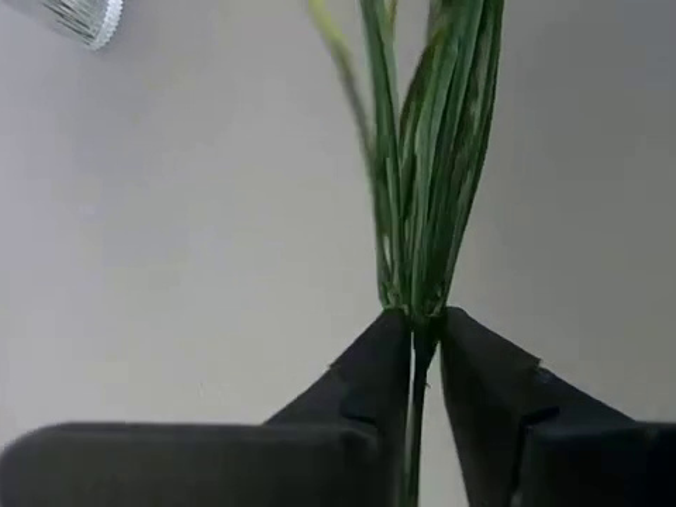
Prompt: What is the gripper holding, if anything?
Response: a bunch of green stems

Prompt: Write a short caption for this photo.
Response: Greenery in a robot's grasp

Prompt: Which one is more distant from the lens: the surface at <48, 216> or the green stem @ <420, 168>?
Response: The surface at <48, 216>.

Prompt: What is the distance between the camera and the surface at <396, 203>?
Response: 98 mm.

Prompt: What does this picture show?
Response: A dark two-fingered gripper pinches a bunch of long green stems over a plain pale surface, with part of a clear ridged object in the top left corner.

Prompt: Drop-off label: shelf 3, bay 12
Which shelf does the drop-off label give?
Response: shelf 3

